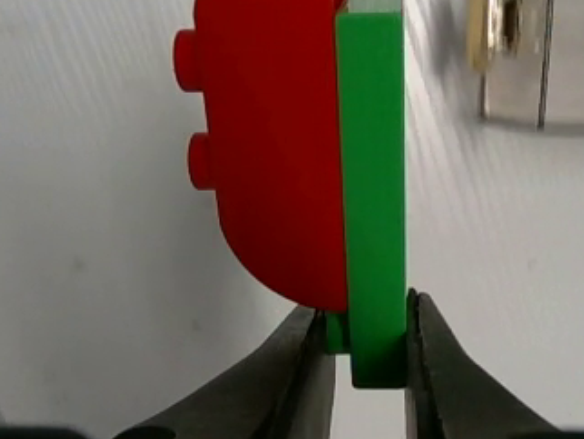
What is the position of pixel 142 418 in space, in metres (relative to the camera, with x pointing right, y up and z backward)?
(-0.062, -0.083, -0.309)

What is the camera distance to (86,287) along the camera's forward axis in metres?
0.30

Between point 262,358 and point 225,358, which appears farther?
point 225,358

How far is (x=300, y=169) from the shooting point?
0.355 feet

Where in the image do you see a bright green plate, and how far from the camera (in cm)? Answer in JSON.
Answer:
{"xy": [374, 165], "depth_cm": 10.5}

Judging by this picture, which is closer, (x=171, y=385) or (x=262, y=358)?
(x=262, y=358)

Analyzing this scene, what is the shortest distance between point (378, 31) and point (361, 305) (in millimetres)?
44

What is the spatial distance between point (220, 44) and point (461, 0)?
21.0cm

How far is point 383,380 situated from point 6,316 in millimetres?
219

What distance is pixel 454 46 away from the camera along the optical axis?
0.29 m

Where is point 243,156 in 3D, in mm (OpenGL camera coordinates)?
(-7, 9, -109)

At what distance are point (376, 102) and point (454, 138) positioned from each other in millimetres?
203

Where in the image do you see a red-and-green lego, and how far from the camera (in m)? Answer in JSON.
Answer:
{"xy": [274, 118], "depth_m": 0.106}

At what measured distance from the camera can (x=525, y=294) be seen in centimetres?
30.8

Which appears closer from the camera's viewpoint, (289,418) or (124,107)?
(289,418)

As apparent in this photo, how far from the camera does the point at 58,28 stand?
282mm

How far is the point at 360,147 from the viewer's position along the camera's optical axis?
0.10 meters

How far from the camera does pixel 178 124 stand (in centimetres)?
29.0

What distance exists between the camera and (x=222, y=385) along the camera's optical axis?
0.318 ft
